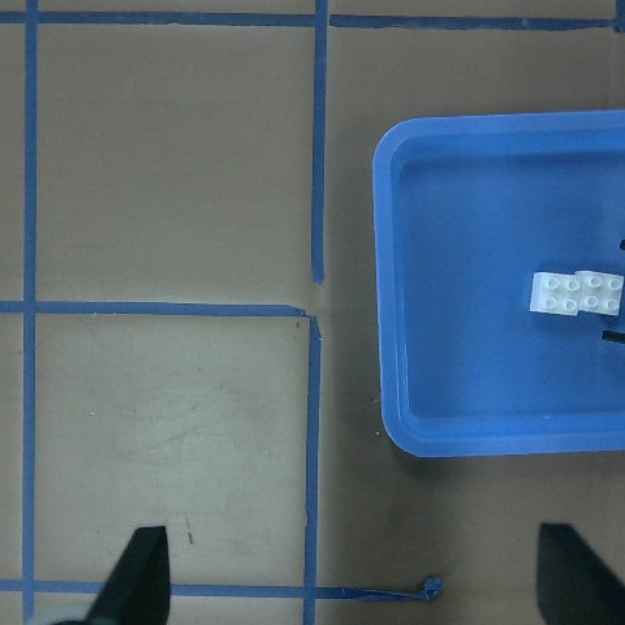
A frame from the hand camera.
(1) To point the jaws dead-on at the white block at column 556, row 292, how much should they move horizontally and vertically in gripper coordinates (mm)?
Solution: right by 185 mm; up by 41 mm
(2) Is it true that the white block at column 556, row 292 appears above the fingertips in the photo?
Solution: yes
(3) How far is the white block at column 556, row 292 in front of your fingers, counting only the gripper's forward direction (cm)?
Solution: ~32.6 cm
